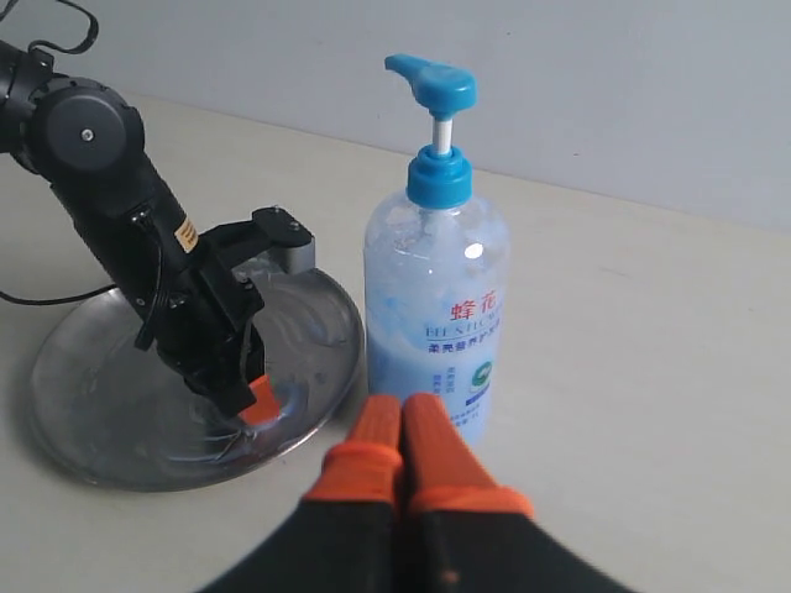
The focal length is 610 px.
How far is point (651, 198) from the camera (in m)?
0.682
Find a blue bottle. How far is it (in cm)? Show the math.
Pixel: (438, 243)
Edge pixels: (364, 242), (508, 256)
Span in the image = √((508 − 364)² + (256 − 242)²) = 145 px
Physical span ≈ 8.6 cm
Distance = focal length × physical span ÷ span in the image = 610 × 8.6 ÷ 145 = 36.2 cm
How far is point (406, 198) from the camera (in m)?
0.351
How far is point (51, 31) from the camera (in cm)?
91.9
